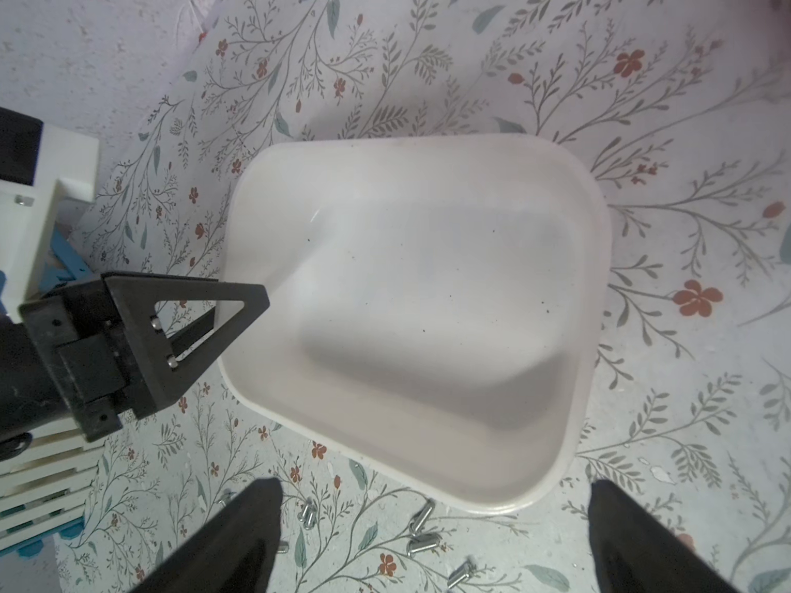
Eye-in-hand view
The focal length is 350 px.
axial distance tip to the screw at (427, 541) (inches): 3.3
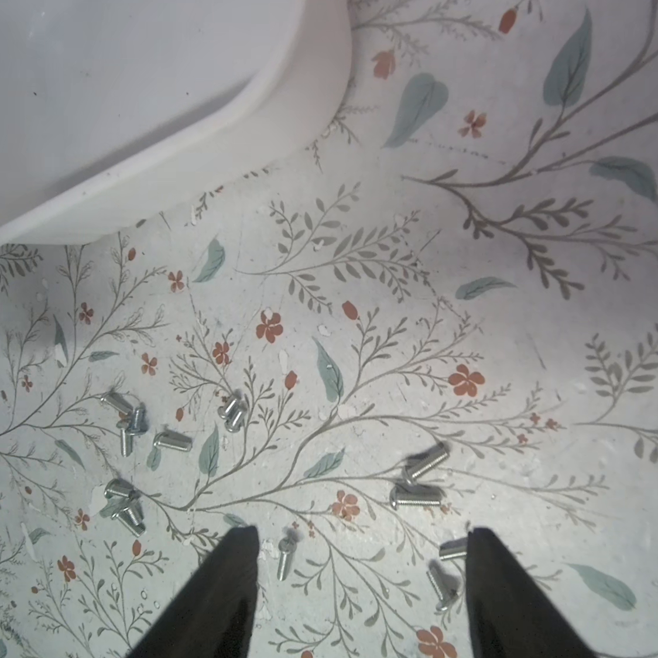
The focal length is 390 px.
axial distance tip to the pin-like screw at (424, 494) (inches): 2.8
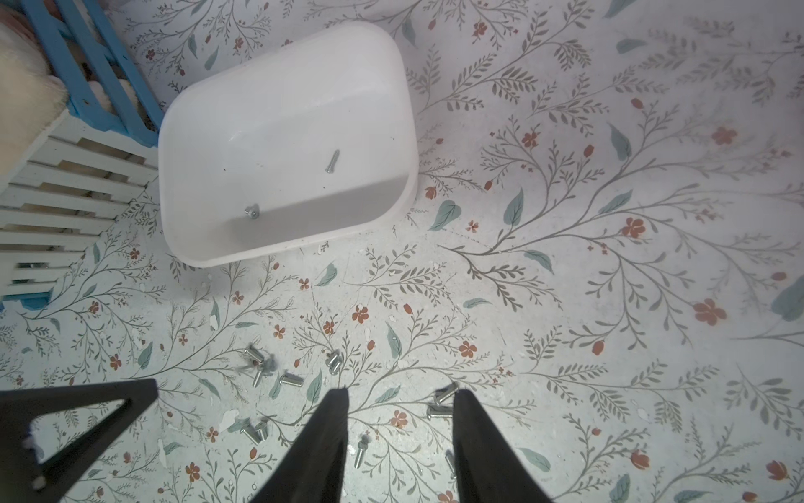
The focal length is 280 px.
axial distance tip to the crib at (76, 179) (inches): 9.2
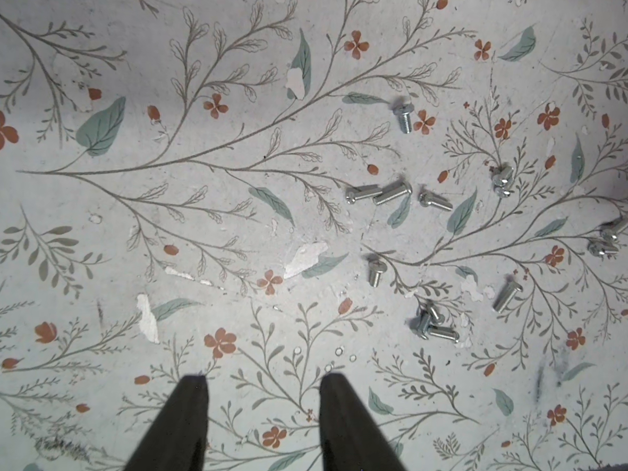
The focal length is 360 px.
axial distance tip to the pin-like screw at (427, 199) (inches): 5.1
